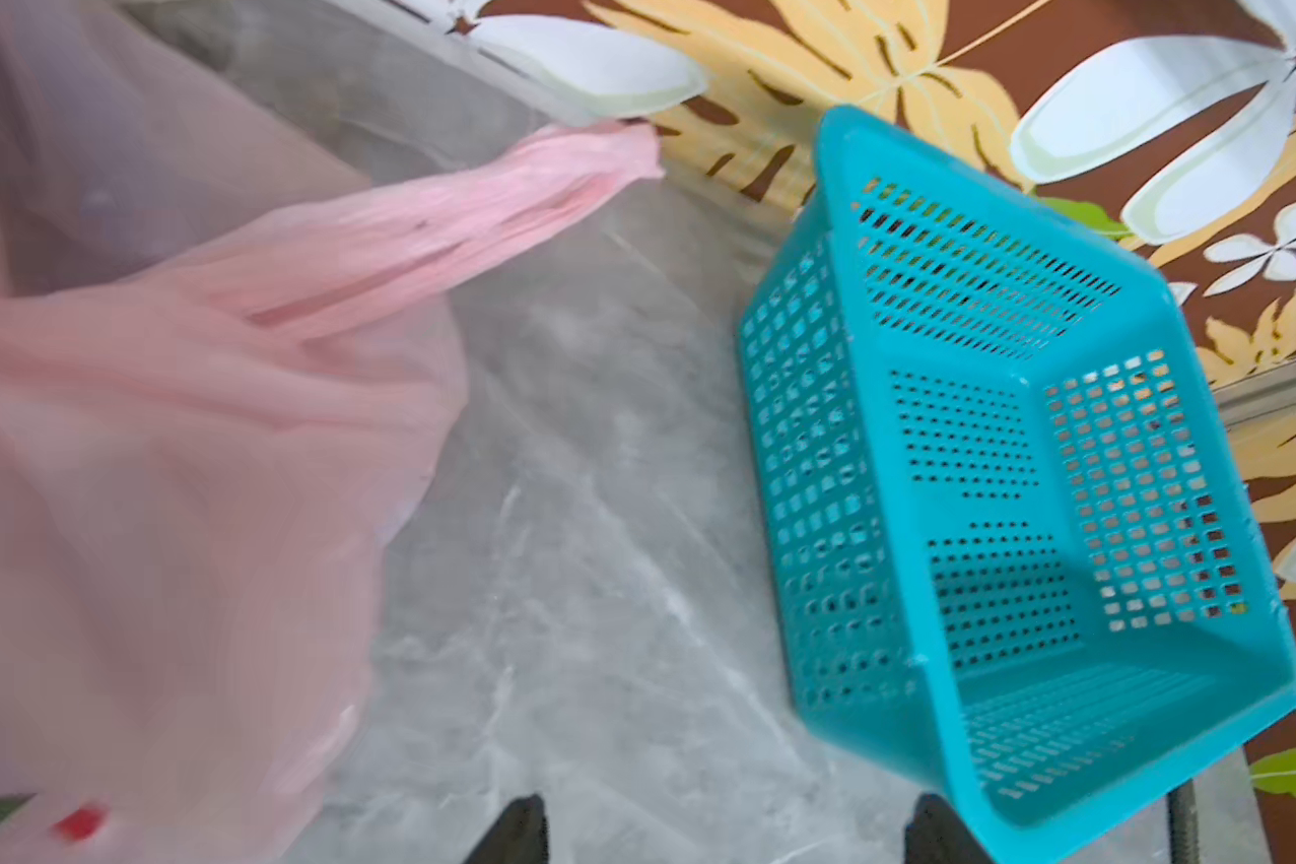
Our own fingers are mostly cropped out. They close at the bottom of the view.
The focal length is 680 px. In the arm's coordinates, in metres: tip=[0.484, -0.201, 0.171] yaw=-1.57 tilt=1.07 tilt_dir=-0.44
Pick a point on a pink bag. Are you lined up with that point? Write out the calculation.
Pink bag: pixel (70, 483)
Where the gripper would land if lowered straight down: (413, 819)
Offset right in the image ≈ -0.086 m
Offset up in the image ≈ 0.045 m
Image right, in the arm's axes = (cos(yaw), sin(yaw)) = (cos(-1.57), sin(-1.57)) = (0.001, -1.000)
Image up, in the arm's axes = (-sin(yaw), cos(yaw)) = (1.000, 0.001)
Move = offset right × image right + offset up × image up = -0.086 × (0.001, -1.000) + 0.045 × (1.000, 0.001) = (0.045, 0.086) m
Goal = tip + move = (0.484, -0.201) + (0.045, 0.086) = (0.529, -0.115) m
Distance to move = √(0.045² + 0.086²) = 0.097 m
Lined up (within 0.02 m)? 0.097 ≥ 0.02, so no
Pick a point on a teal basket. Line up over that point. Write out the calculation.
Teal basket: pixel (1019, 483)
Where the gripper would land if lowered straight down: (413, 819)
Offset right in the image ≈ 0.360 m
Offset up in the image ≈ 0.188 m
Image right, in the arm's axes = (cos(yaw), sin(yaw)) = (cos(-1.57), sin(-1.57)) = (0.001, -1.000)
Image up, in the arm's axes = (-sin(yaw), cos(yaw)) = (1.000, 0.001)
Move = offset right × image right + offset up × image up = 0.360 × (0.001, -1.000) + 0.188 × (1.000, 0.001) = (0.188, -0.360) m
Goal = tip + move = (0.484, -0.201) + (0.188, -0.360) = (0.672, -0.561) m
Distance to move = √(0.188² + (-0.360)²) = 0.406 m
Lined up before the move (within 0.02 m)? 0.406 ≥ 0.02, so no
